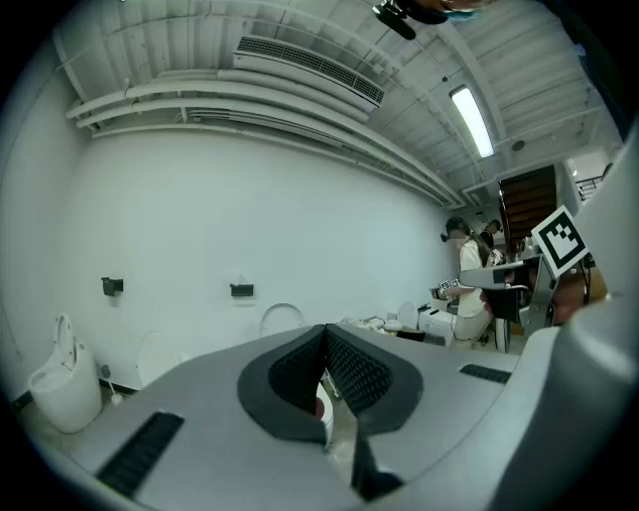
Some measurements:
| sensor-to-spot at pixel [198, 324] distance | 0.9 meters. |
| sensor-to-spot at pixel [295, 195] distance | 1.3 meters. |
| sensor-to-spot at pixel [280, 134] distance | 1.3 meters. |
